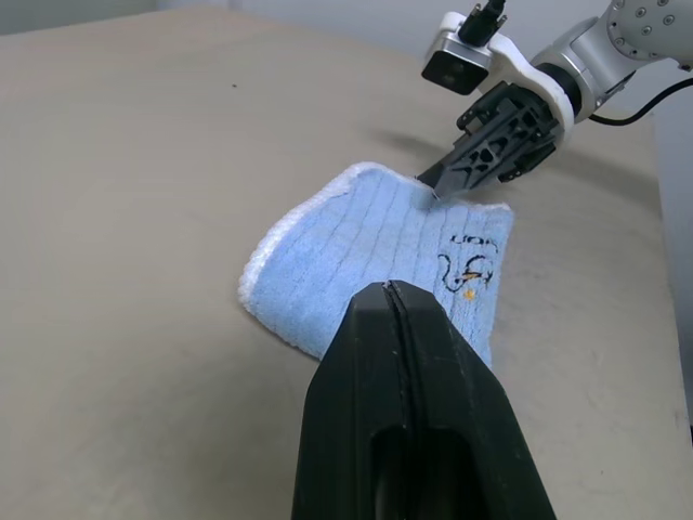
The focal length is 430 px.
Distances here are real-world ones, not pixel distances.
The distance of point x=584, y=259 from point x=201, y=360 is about 10.4in.
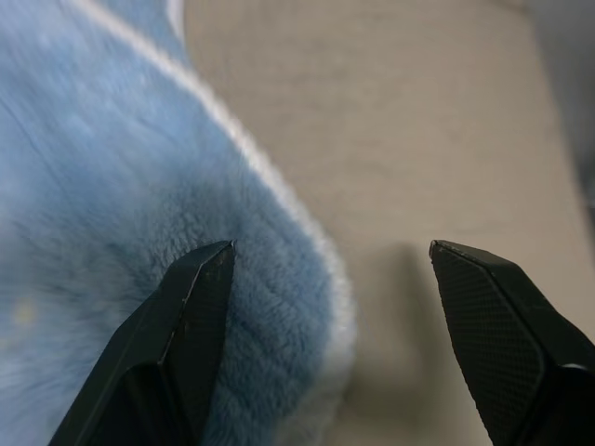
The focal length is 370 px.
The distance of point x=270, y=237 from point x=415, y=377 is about 2.1in.
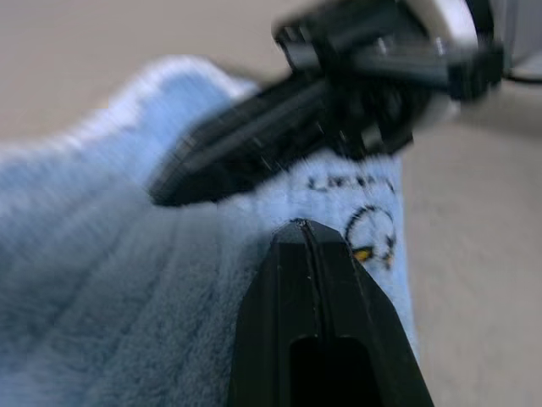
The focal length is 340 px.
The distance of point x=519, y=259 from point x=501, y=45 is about 3.8in.
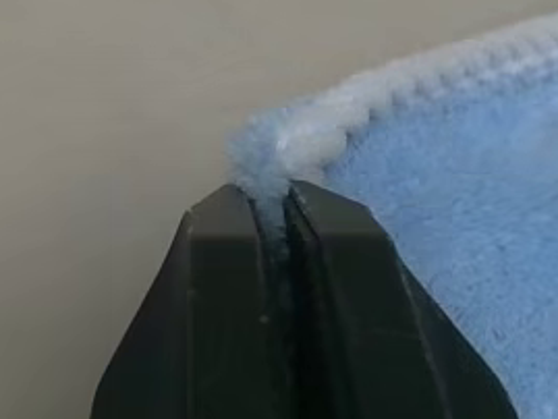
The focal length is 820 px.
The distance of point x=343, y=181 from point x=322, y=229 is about 1.1in.
